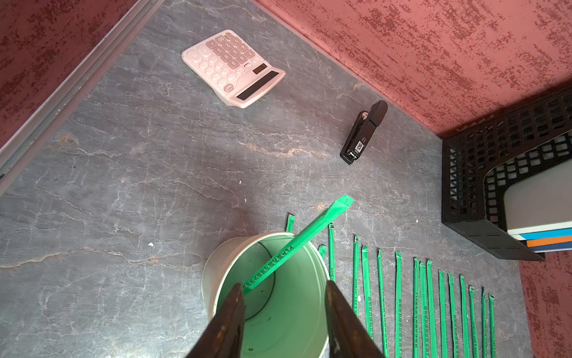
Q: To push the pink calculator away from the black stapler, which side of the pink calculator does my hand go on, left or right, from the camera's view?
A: right
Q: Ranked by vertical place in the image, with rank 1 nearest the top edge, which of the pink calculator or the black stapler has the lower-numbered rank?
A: the pink calculator
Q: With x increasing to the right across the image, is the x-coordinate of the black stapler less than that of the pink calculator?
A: no
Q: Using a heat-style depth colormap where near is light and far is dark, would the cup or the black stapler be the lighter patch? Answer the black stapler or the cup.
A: the cup
